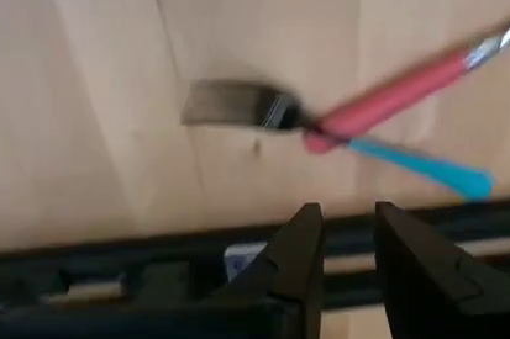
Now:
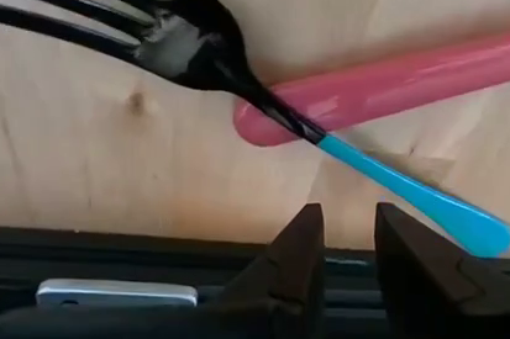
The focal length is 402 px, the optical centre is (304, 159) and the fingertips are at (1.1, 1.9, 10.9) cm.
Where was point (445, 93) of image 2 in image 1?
[404, 105]
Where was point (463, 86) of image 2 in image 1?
[412, 100]
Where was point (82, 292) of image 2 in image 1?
[246, 252]
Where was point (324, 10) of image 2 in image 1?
[335, 77]
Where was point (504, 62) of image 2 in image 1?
[428, 82]
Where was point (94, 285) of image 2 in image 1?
[253, 245]
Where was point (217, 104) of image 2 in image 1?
[295, 136]
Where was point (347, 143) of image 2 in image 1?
[365, 143]
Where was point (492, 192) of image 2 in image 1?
[464, 151]
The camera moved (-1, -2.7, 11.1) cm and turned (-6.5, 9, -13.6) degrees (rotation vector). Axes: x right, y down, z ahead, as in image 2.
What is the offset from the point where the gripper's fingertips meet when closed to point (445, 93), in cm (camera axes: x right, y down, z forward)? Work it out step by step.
In image 1: (404, 105)
Lens distortion: small
Without the rotation = (404, 105) rotated by (6.5, -9, 13.6) degrees = (356, 78)
Parallax in x = 356 - 445 = -89 px
Pixels from centre = 356 - 304 = 52 px
Depth = (focal length * move right - pixels from centre * move ahead) / parallax = (402 * (-1) - 52 * 11.1) / (-89) = (-402 - 577.2) / (-89) = -979.2 / (-89) = 11.0 cm
Right of the camera = (x - centre x) * depth / focal length = (445 - 304) * 11.0 / 402 = 3.9 cm
Down from the camera = (y - centre y) * depth / focal length = (93 - 159) * 11.0 / 402 = -1.8 cm
Offset = (right, down, depth) - fingertips = (3.9, -1.8, 11.0) - (1.1, 1.9, 10.9) = (2.8, -3.7, 0.1) cm
Would closing now pinch that exact spot? no
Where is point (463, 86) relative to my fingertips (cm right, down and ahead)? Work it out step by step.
In image 1: (412, 100)
Lens distortion: small
Without the rotation = (412, 100) rotated by (6.5, -9, 13.6) degrees = (364, 75)
Parallax in x = 364 - 463 = -99 px
Pixels from centre = 364 - 304 = 60 px
Depth = (focal length * move right - pixels from centre * move ahead) / parallax = (402 * (-1) - 60 * 11.1) / (-99) = (-402 - 666) / (-99) = -1068 / (-99) = 10.8 cm
Right of the camera = (x - centre x) * depth / focal length = (463 - 304) * 10.8 / 402 = 4.3 cm
Down from the camera = (y - centre y) * depth / focal length = (86 - 159) * 10.8 / 402 = -2.0 cm
Offset = (right, down, depth) - fingertips = (4.3, -2.0, 10.8) - (1.1, 1.9, 10.9) = (3.2, -3.9, -0.1) cm
Would closing now pinch that exact spot? no
